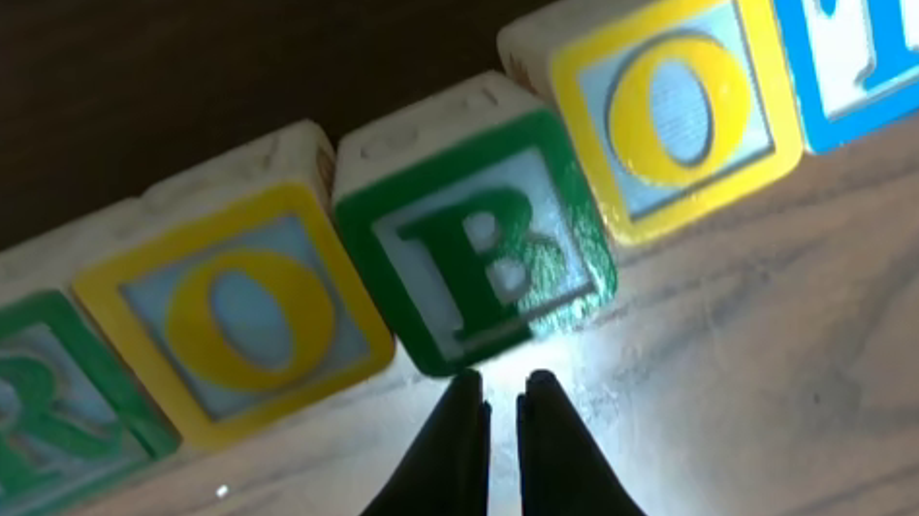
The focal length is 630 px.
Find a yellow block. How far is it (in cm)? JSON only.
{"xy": [708, 30], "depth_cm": 7.9}
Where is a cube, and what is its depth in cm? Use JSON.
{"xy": [466, 218], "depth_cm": 7.8}
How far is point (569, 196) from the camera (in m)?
0.080
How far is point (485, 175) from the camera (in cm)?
7.7
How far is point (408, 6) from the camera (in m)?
0.098
